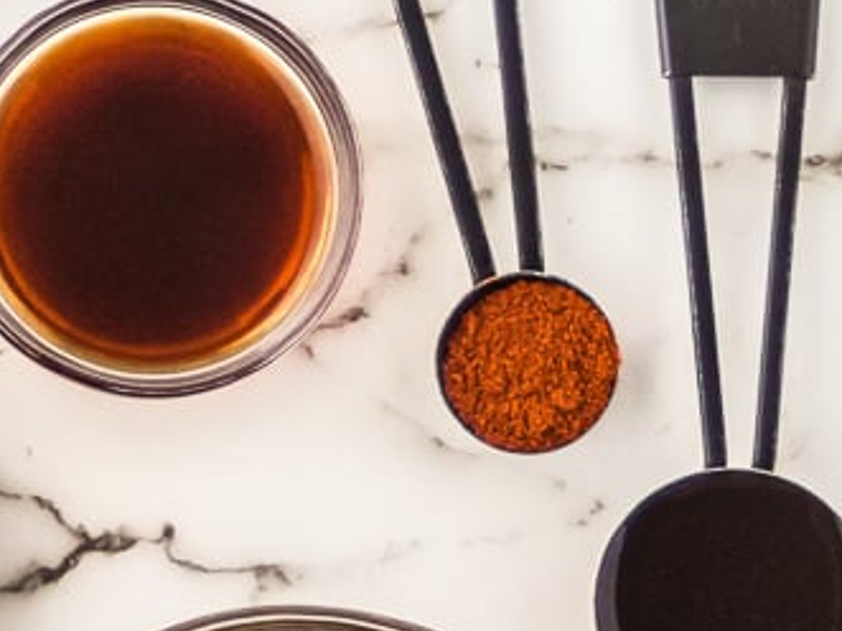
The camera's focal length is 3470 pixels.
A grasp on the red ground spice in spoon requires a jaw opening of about 0.026 m.
